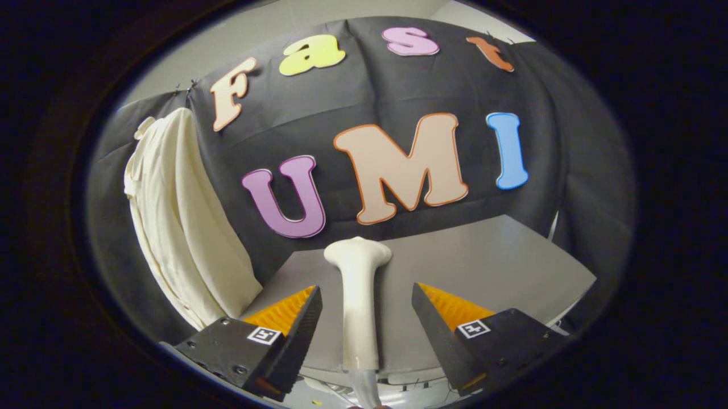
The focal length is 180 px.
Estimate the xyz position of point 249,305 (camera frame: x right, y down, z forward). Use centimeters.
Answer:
(-22.9, 21.2, 24.2)

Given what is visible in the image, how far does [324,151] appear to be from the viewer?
19.40 inches

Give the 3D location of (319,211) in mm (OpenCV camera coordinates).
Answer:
(-154, 9, 559)

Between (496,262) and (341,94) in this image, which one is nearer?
(496,262)

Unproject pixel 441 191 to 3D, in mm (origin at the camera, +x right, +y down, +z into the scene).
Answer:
(213, -59, 511)

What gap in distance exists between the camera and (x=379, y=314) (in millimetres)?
219

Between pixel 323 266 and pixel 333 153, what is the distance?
1.138ft

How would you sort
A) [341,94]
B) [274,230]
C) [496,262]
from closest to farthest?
[496,262]
[341,94]
[274,230]

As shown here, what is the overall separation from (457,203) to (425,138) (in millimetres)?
246

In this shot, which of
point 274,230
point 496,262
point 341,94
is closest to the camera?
point 496,262

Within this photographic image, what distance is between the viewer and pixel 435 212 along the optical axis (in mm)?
541

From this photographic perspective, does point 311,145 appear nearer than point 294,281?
No

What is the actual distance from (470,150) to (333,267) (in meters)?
0.517

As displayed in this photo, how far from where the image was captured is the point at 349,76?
0.408 m

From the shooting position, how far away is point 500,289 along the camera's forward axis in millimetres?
193

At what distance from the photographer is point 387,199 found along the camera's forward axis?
1.766 feet

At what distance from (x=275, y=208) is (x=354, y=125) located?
15.80 inches

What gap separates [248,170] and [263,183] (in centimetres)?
8.3

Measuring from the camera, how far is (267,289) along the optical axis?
1.011ft

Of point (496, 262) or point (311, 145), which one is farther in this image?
point (311, 145)

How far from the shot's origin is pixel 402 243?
435mm

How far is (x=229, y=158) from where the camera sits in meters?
0.508

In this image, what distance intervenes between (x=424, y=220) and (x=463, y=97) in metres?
0.470
